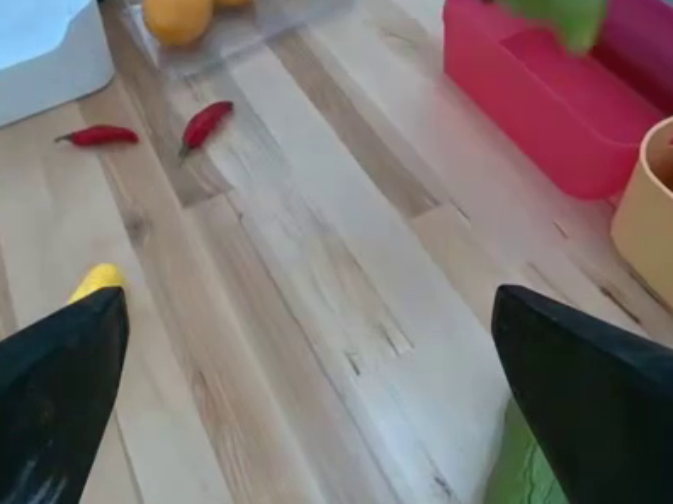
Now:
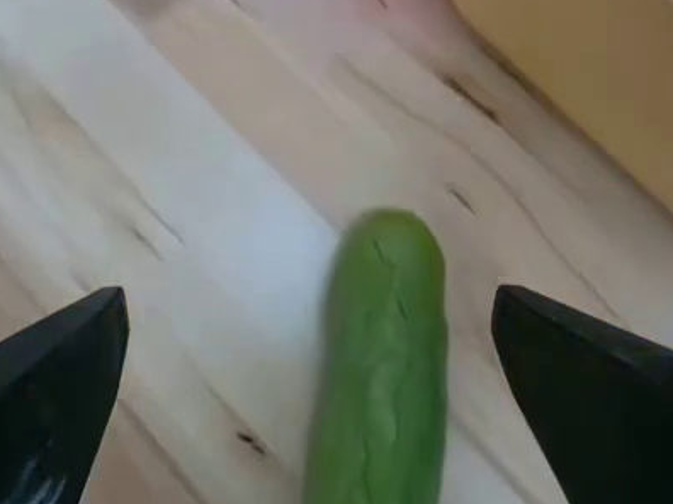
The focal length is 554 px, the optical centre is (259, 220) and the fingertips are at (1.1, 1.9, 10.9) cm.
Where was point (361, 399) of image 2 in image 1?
[527, 456]
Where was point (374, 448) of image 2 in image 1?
[537, 484]
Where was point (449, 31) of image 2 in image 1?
[609, 260]
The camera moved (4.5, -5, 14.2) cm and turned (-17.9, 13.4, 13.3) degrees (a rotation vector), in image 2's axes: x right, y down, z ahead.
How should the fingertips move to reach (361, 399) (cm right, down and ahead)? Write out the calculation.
Same point in image 1: (527, 456)
Lens distortion: small
Without the rotation = (527, 456) rotated by (17.9, -13.4, -13.3) degrees = (391, 217)
Disparity in y = 217 − 399 = -182 px
Pixels from centre = 217 − 220 = -3 px
Depth = (focal length × move down − pixels from centre × move ahead) / disparity = (554 × (-5) − (-3) × 14.2) / (-182) = (-2770 − (-42.6)) / (-182) = -2727.4 / (-182) = 15.0 cm
Right of the camera = (x − centre x) × depth / focal length = (361 − 259) × 15.0 / 554 = 2.8 cm
Down from the camera = (y − centre y) × depth / focal length = (399 − 220) × 15.0 / 554 = 4.8 cm
From the fingertips = (right, down, depth) − fingertips = (2.8, 4.8, 15.0) − (1.1, 1.9, 10.9) = (1.7, 2.9, 4.1) cm
Between the fingers? no
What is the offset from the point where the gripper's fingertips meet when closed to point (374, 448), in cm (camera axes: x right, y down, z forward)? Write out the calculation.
Same point in image 1: (537, 484)
Lens distortion: small
Without the rotation = (537, 484) rotated by (17.9, -13.4, -13.3) degrees = (402, 237)
Disparity in y = 237 − 448 = -211 px
Pixels from centre = 237 − 220 = 17 px
Depth = (focal length × move down − pixels from centre × move ahead) / disparity = (554 × (-5) − 17 × 14.2) / (-211) = (-2770 − 241.4) / (-211) = -3011.4 / (-211) = 14.3 cm
Right of the camera = (x − centre x) × depth / focal length = (374 − 259) × 14.3 / 554 = 3.0 cm
Down from the camera = (y − centre y) × depth / focal length = (448 − 220) × 14.3 / 554 = 5.9 cm
From the fingertips = (right, down, depth) − fingertips = (3.0, 5.9, 14.3) − (1.1, 1.9, 10.9) = (1.9, 4.0, 3.4) cm
Between the fingers? no
